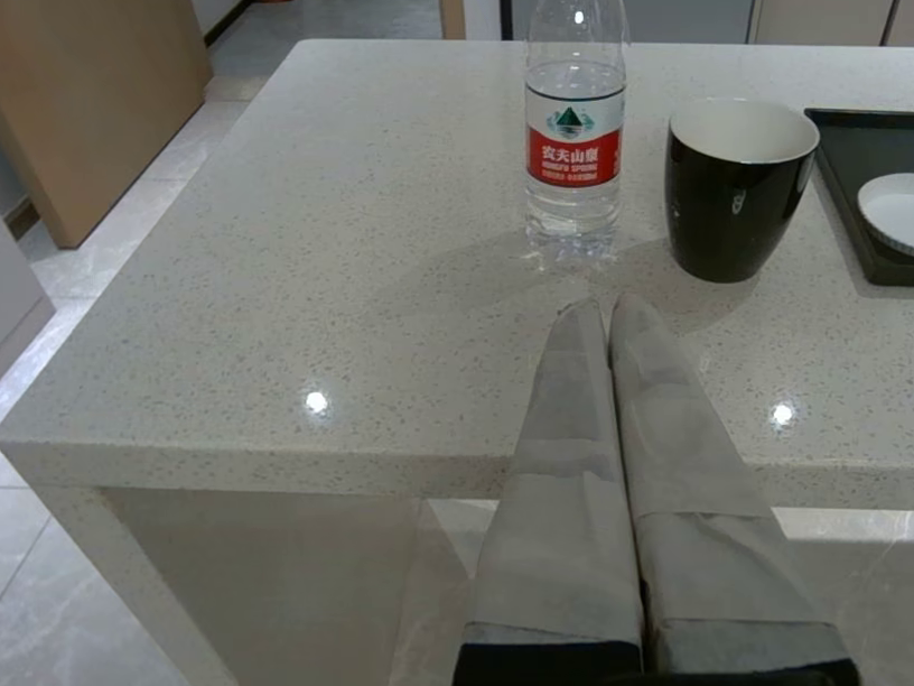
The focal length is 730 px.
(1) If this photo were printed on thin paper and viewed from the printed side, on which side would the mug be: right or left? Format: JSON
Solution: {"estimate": "right"}
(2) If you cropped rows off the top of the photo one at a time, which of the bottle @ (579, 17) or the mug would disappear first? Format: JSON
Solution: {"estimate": "the bottle"}
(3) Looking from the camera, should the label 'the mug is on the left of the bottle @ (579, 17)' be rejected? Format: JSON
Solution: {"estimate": "yes"}
